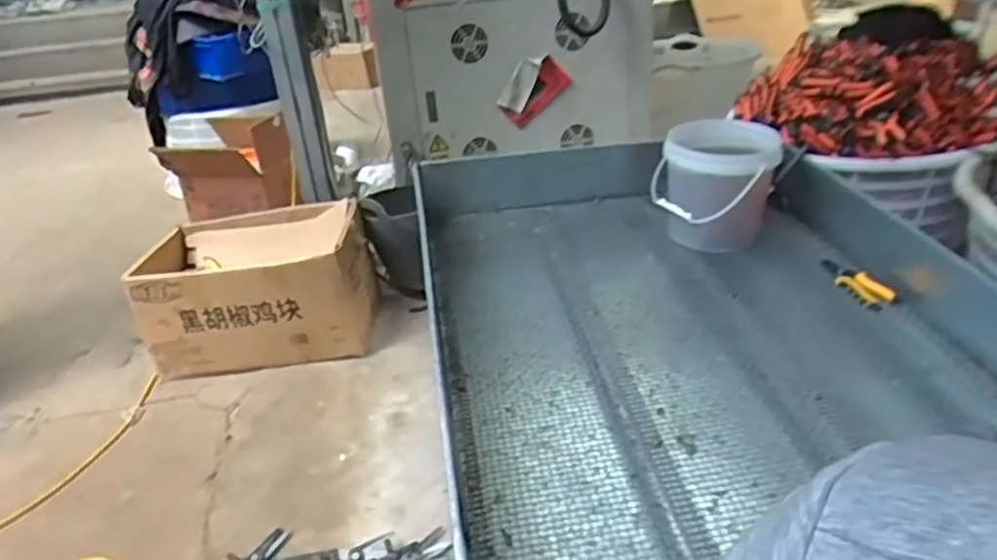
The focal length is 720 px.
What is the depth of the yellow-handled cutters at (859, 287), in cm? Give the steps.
Edge pixels: (821, 260), (890, 304)
True size: about 14.9 cm
Apparent size = sqrt((890 - 821)^2 + (304 - 260)^2) = 82 px
Distance from the camera = focal length * true size / apparent size = 720 * 14.9 / 82 = 130.8 cm
